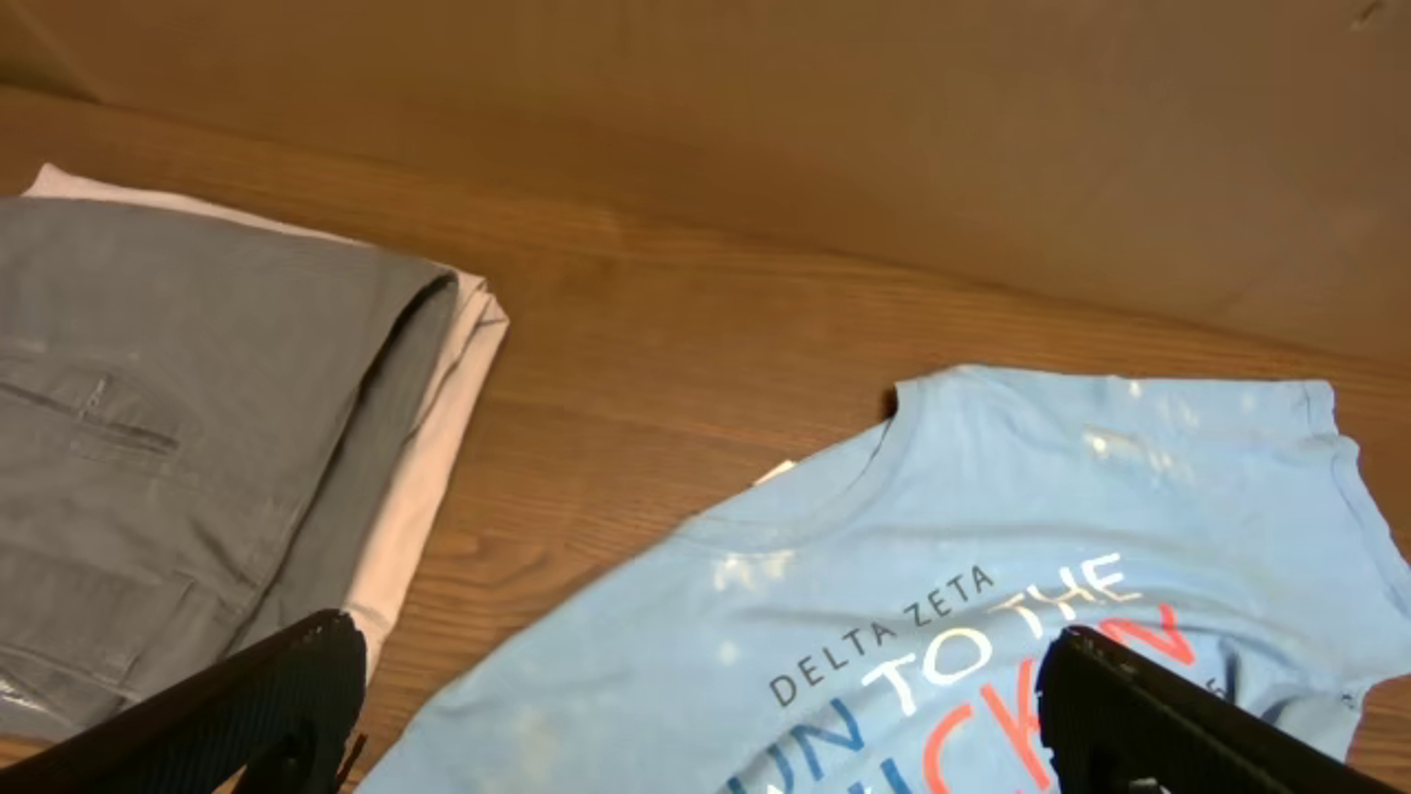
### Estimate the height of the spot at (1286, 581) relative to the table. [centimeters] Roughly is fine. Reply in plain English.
It's 0 centimeters up.

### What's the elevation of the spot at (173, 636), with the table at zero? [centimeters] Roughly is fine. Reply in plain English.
It's 7 centimeters up.

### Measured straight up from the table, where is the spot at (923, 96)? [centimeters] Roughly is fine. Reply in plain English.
Its height is 15 centimeters.

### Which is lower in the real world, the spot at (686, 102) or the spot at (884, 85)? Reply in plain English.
It's the spot at (686, 102).

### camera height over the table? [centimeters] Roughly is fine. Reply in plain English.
The camera is at 41 centimeters.

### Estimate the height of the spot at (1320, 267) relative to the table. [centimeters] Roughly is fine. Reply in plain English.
It's 8 centimeters up.

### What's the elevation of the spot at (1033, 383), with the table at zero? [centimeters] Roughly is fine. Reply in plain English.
Its height is 0 centimeters.

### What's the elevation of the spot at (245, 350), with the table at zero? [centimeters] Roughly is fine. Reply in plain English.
Its height is 7 centimeters.

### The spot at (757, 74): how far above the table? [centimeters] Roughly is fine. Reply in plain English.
Its height is 14 centimeters.

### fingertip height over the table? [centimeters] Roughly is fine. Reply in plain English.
I'd estimate 31 centimeters.

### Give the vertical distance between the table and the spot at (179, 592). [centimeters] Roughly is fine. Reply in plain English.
It's 7 centimeters up.

